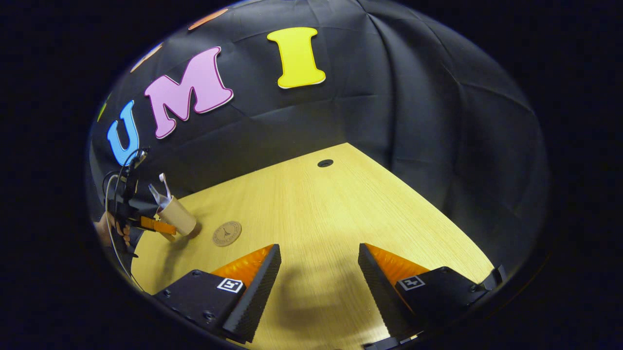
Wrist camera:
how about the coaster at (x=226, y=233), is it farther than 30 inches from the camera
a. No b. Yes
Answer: a. No
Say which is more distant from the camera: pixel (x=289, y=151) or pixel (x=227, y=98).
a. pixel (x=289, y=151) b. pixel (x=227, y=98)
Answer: a. pixel (x=289, y=151)
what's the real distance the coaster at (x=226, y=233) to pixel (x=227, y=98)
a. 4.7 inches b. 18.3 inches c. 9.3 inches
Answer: b. 18.3 inches
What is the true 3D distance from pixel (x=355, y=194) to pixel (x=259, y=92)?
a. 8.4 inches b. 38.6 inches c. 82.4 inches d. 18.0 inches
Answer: d. 18.0 inches
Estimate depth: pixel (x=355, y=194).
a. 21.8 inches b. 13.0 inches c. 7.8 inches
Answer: b. 13.0 inches
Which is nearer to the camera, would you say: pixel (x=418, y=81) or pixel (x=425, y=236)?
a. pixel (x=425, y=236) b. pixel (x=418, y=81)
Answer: a. pixel (x=425, y=236)
